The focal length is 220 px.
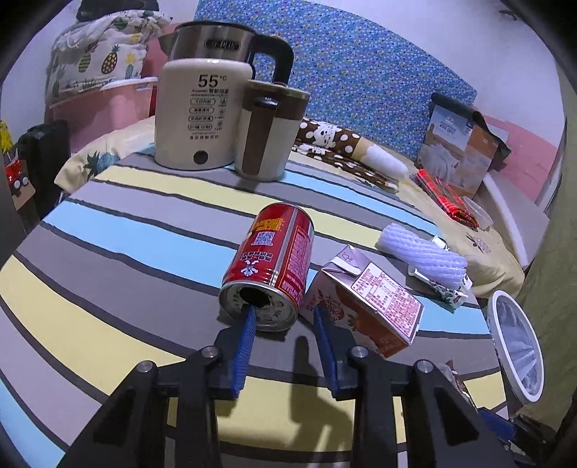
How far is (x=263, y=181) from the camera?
297 millimetres

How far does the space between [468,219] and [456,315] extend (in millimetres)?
806

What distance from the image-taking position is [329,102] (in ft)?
3.59

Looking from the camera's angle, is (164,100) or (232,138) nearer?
(164,100)

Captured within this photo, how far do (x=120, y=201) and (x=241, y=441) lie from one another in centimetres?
24.9

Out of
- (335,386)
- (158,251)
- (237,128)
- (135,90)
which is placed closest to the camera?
(335,386)

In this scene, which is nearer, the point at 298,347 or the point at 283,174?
the point at 298,347

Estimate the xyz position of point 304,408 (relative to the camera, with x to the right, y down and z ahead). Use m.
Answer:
(0.011, 0.093, 0.109)

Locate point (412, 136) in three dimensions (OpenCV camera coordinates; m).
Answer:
(0.848, -0.786, 1.174)

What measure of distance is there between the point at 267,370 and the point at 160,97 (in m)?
0.33

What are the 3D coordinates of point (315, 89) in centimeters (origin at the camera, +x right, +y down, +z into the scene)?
(17.4, -96.6, 104.5)

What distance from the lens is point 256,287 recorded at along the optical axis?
11.1cm

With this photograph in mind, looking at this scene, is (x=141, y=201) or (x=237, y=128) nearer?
(x=141, y=201)

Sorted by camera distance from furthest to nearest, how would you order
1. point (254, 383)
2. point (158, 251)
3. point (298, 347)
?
point (158, 251), point (298, 347), point (254, 383)

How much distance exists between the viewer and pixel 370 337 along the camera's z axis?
0.12m

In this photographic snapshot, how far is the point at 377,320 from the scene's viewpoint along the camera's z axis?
0.11 meters

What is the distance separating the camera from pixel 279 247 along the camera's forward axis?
5.05 inches

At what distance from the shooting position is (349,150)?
2.109 ft

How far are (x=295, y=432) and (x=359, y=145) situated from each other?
731 millimetres

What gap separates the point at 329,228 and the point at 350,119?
4.115 feet

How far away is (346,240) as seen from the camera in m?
0.25

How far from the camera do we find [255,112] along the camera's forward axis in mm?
197

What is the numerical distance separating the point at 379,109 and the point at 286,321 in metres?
1.46
